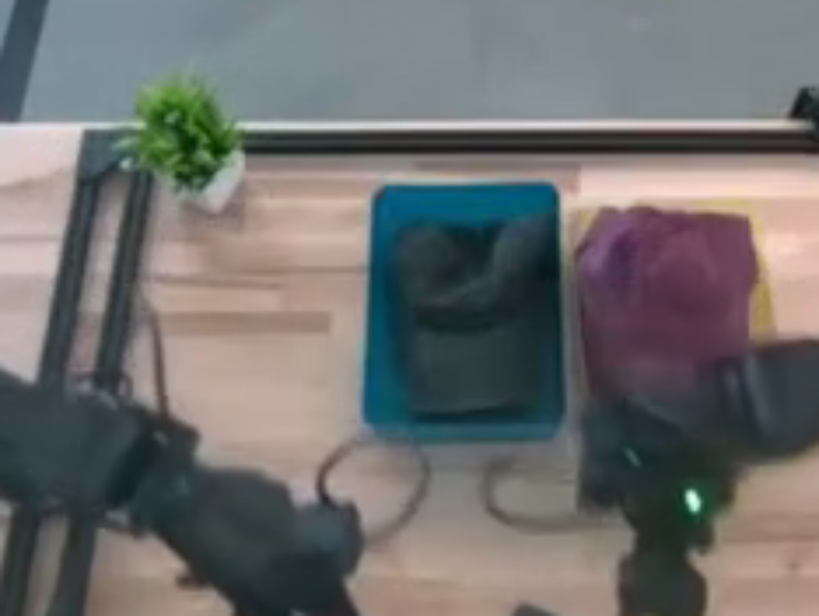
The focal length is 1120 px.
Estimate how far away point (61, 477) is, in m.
0.715
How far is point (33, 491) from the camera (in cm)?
91.4
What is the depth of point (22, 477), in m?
0.899
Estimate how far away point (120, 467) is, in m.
0.733
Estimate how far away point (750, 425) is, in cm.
74.4
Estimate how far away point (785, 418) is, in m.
0.731
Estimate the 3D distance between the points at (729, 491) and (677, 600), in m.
0.092
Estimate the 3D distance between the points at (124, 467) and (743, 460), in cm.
41.2
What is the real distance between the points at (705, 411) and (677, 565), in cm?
12.1
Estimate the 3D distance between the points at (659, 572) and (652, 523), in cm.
5.4
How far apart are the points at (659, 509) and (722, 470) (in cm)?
6.1
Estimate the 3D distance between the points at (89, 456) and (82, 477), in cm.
1.4
